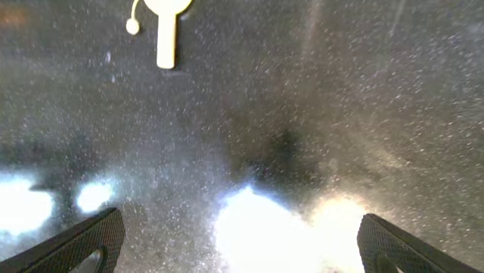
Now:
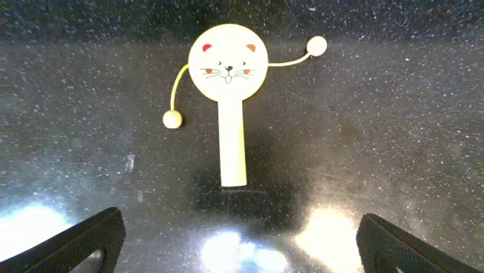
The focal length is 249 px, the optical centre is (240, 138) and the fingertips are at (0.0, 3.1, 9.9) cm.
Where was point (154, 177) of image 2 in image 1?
[122, 66]
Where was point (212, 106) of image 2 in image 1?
[155, 19]
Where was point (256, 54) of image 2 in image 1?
out of view
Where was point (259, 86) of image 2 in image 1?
[188, 3]
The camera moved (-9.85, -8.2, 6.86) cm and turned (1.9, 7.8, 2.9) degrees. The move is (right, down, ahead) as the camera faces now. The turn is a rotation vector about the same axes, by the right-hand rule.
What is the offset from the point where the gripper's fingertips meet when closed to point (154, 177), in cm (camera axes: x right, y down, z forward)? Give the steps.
In image 1: (122, 66)
Lens distortion: small
With the camera's turn undone = (122, 66) rotated by (-1.9, -7.8, -2.9) degrees = (75, 77)
Disparity in y = 77 - 177 = -100 px
Pixels from centre = 77 - 138 = -61 px
Depth = (focal length × move down - pixels from centre × move ahead) / disparity = (249 × (-8.2) - (-61) × 6.86) / (-100) = (-2041.8 - (-418.46)) / (-100) = -1623.34 / (-100) = 16.2 cm
Right of the camera = (x - centre x) × depth / focal length = (154 - 240) × 16.2 / 249 = -5.6 cm
Down from the camera = (y - centre y) × depth / focal length = (177 - 138) × 16.2 / 249 = 2.5 cm
From the fingertips = (right, down, depth) - fingertips = (-5.6, 2.5, 16.2) - (0.0, 3.1, 9.9) = (-5.6, -0.6, 6.3) cm
Between the fingers? no
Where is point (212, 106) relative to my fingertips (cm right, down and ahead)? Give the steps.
In image 1: (155, 19)
Lens distortion: small
With the camera's turn undone = (155, 19) rotated by (-1.9, -7.8, -2.9) degrees = (111, 28)
Disparity in x = 111 - 212 = -101 px
Pixels from centre = 111 - 240 = -129 px
Depth = (focal length × move right - pixels from centre × move ahead) / disparity = (249 × (-9.85) - (-129) × 6.86) / (-101) = (-2452.65 - (-884.94)) / (-101) = -1567.71 / (-101) = 15.5 cm
Right of the camera = (x - centre x) × depth / focal length = (212 - 240) × 15.5 / 249 = -1.7 cm
Down from the camera = (y - centre y) × depth / focal length = (106 - 138) × 15.5 / 249 = -2.0 cm
From the fingertips = (right, down, depth) - fingertips = (-1.7, -2.0, 15.5) - (0.0, 3.1, 9.9) = (-1.7, -5.1, 5.6) cm
Between the fingers? no
